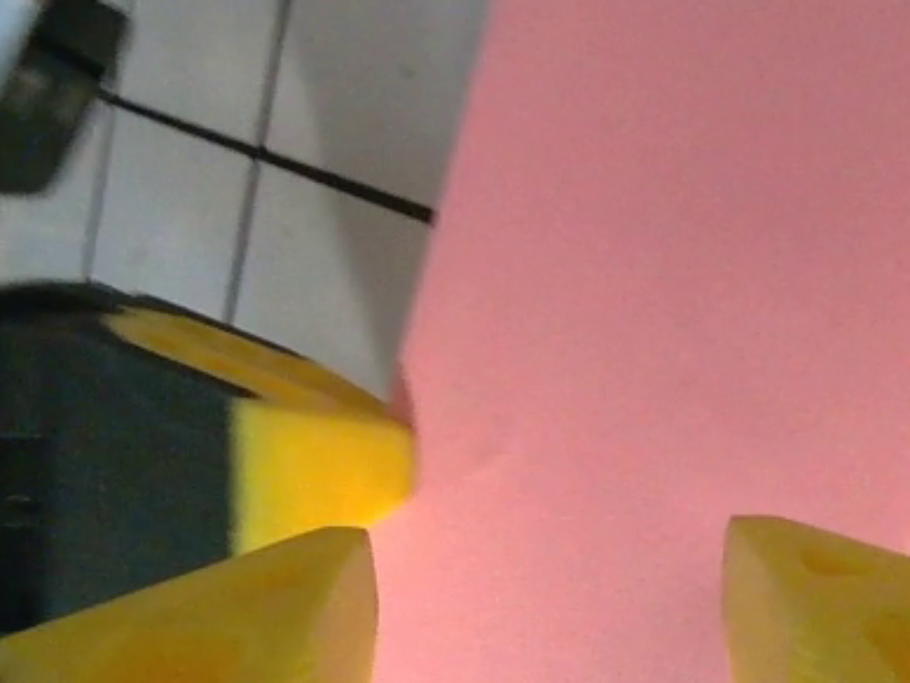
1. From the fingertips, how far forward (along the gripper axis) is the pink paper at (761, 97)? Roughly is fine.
0.08 meters
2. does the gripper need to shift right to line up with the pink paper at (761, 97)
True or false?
true
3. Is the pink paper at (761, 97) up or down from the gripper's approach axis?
up
